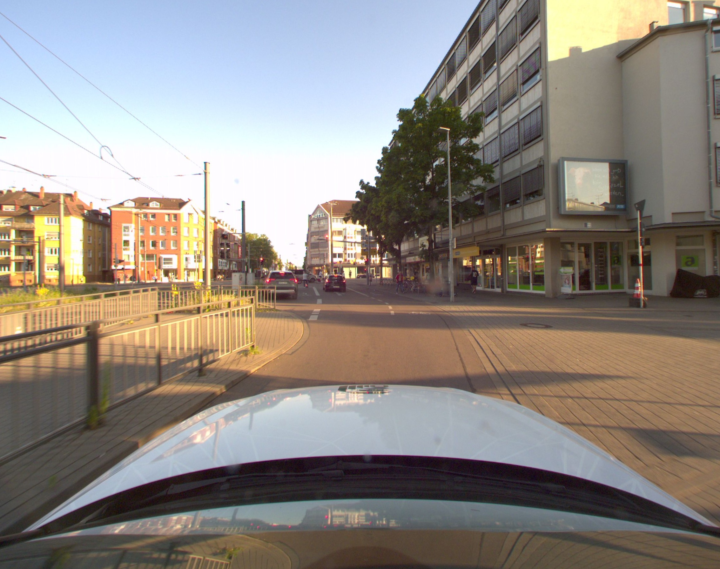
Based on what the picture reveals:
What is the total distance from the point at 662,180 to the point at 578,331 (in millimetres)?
12789

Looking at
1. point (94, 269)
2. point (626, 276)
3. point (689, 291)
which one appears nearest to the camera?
point (689, 291)

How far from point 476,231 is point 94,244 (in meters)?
89.4

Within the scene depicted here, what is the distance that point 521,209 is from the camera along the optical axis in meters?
17.5

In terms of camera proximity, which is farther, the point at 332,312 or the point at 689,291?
the point at 689,291

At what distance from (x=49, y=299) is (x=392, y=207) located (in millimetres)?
14164

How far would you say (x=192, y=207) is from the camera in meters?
74.7

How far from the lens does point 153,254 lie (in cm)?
7103

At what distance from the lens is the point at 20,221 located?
214 ft

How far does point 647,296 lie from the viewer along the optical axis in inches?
569

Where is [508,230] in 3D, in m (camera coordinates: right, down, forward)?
(9.16, -3.27, 18.80)

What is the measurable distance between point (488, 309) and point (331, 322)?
6.42 m

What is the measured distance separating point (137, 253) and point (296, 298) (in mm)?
70648

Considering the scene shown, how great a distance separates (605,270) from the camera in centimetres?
1743

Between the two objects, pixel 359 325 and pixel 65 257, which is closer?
pixel 359 325

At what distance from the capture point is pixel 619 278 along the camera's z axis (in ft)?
54.9

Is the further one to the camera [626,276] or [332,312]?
[626,276]

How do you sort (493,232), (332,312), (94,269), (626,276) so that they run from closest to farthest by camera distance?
(332,312) → (626,276) → (493,232) → (94,269)

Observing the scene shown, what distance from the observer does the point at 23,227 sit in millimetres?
63271

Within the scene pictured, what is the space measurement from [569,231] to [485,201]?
8.15 meters

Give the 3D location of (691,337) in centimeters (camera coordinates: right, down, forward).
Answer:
(757, 119, 712)

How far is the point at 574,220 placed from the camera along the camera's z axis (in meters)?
15.5

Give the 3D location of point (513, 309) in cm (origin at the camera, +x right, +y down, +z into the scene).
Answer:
(574, 92, 1161)
